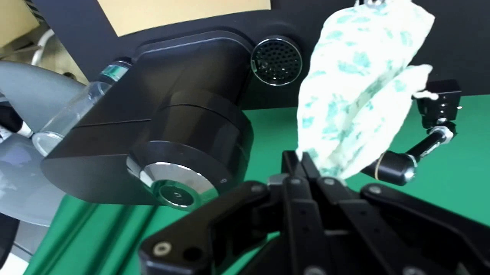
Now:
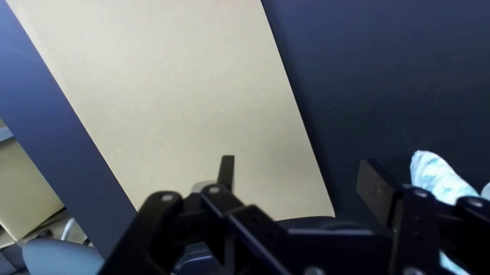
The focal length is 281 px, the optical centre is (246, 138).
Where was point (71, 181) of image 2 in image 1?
out of view
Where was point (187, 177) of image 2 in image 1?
out of view
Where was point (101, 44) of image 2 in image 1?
out of view
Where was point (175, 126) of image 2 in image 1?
out of view
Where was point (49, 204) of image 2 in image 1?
[9, 28]
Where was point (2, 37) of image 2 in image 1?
out of view
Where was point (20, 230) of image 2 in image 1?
out of view
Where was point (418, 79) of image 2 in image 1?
out of view
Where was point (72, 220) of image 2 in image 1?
[37, 56]
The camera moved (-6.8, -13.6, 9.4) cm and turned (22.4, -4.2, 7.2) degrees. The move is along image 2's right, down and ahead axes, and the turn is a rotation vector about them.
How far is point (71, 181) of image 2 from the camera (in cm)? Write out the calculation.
Match in image 1: out of view, so can't triangulate
Depth ~ 48.6 cm
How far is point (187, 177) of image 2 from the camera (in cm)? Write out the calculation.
Match in image 1: out of view, so can't triangulate
Depth ~ 43.4 cm
